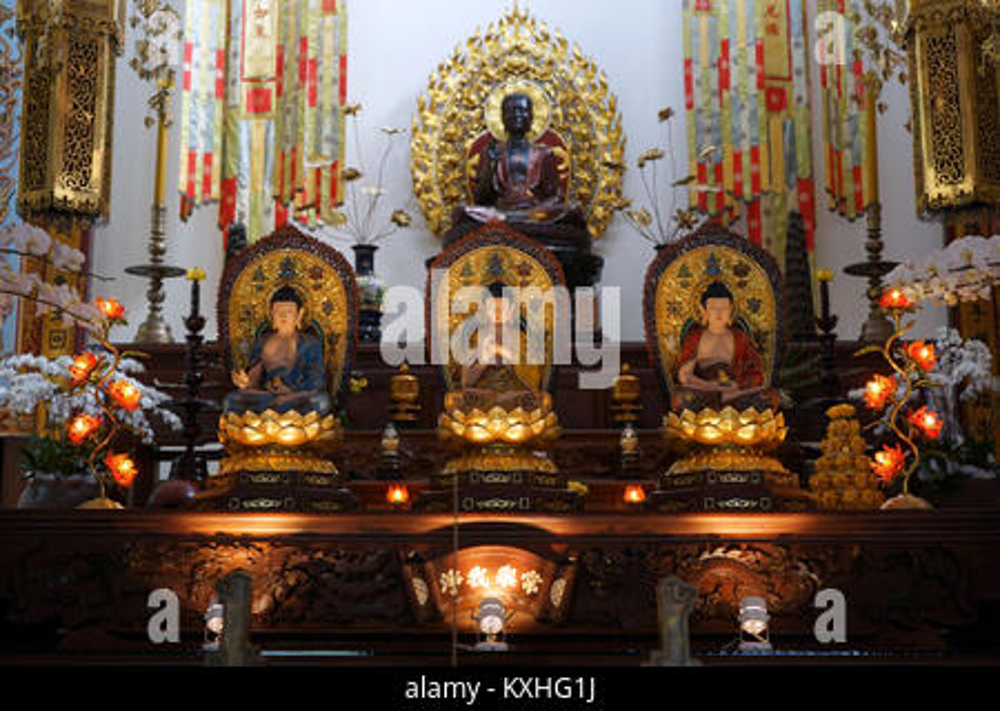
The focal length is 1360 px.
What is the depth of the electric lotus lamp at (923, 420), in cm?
407.0
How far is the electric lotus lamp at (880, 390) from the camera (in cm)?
413.7
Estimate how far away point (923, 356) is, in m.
4.15
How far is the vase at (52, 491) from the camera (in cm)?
412.5
